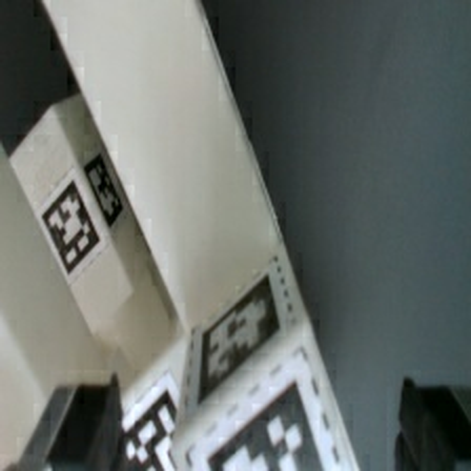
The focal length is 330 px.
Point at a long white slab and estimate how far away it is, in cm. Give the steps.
Pixel: (150, 74)
Endpoints: (116, 164), (235, 113)
Apparent size = sqrt((235 - 116)^2 + (164 - 113)^2) = 129 px
True size ≈ 3.1 cm
Depth = focal length * true size / apparent size = 330 * 3.1 / 129 = 7.9 cm
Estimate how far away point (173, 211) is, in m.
0.085
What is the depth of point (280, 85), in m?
0.182
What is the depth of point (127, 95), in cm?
8.1
